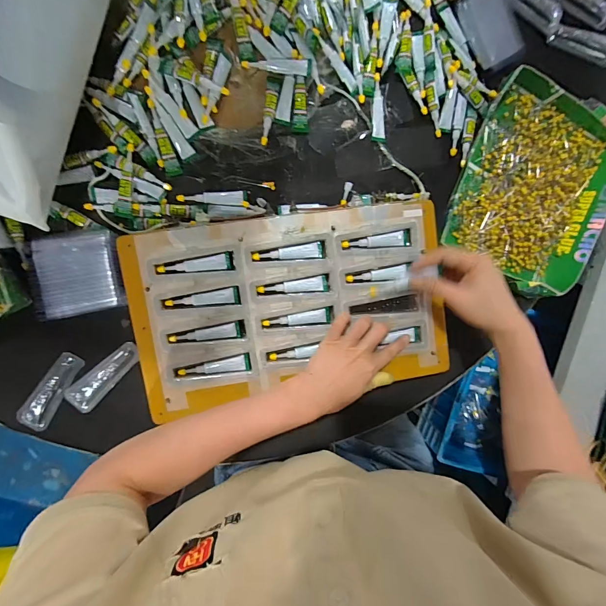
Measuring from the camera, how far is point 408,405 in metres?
0.50

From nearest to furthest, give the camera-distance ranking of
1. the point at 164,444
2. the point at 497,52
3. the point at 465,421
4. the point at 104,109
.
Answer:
the point at 164,444 → the point at 104,109 → the point at 497,52 → the point at 465,421

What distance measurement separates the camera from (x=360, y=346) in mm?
391

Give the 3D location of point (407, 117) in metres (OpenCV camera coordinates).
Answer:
(0.140, -0.247, 0.456)

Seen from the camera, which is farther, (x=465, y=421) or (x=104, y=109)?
(x=465, y=421)

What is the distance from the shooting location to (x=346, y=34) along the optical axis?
1.397ft

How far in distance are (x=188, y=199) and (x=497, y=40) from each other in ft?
1.49

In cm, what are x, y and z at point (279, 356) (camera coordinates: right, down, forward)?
(-3.0, 6.7, 43.0)

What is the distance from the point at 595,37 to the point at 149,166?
0.63 meters

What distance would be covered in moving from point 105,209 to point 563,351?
68.5cm

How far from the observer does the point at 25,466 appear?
0.69 m

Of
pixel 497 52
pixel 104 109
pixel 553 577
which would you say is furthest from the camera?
pixel 497 52

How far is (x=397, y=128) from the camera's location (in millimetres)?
458

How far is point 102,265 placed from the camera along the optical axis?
16.13 inches

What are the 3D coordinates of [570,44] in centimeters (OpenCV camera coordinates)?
(37.7, -36.5, 48.2)

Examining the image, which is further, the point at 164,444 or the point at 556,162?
the point at 556,162

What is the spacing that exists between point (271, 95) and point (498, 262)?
15.05 inches

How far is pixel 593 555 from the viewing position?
20.6 centimetres

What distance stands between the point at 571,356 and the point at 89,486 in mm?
637

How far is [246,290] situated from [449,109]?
36.2 cm

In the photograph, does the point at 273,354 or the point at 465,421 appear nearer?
the point at 273,354

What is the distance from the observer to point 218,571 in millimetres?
199

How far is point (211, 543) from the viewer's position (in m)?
0.22
